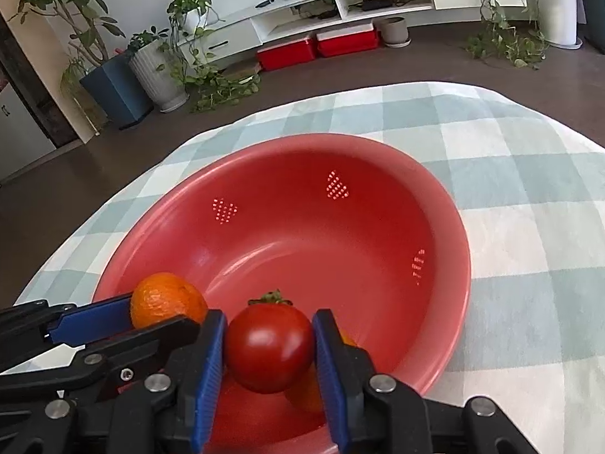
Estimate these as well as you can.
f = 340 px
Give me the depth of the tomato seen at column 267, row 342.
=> 103 millimeters
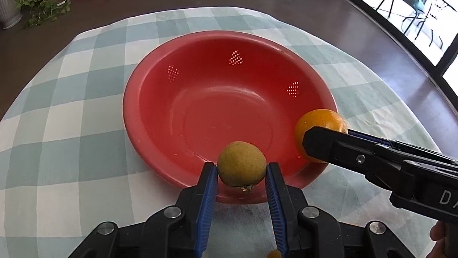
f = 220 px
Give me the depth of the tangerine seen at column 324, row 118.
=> 142 millimeters
